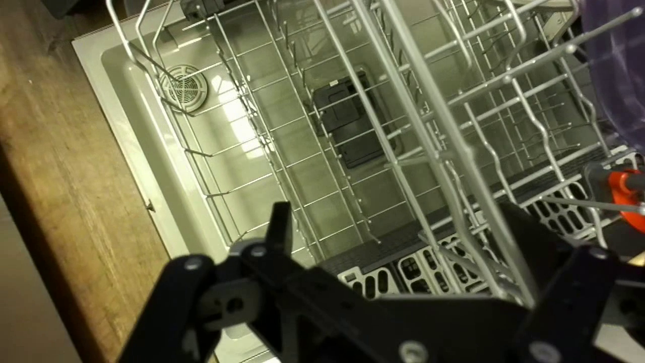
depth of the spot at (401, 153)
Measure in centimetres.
About 62.4 cm from the camera.
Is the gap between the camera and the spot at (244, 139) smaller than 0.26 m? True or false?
False.
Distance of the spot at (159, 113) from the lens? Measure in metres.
0.613 m or so.
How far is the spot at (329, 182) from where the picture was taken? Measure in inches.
I'd say 24.4 in.
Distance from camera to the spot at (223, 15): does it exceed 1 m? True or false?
False.
